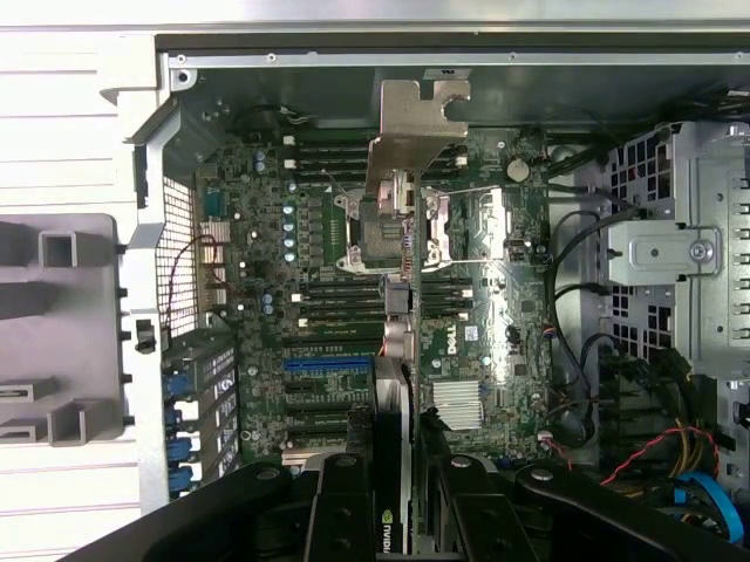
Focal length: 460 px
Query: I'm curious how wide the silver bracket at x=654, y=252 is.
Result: Roughly 4.7 centimetres.
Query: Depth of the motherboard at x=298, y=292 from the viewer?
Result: About 40.6 centimetres from the camera.
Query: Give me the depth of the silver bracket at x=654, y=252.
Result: Roughly 34.2 centimetres from the viewpoint.
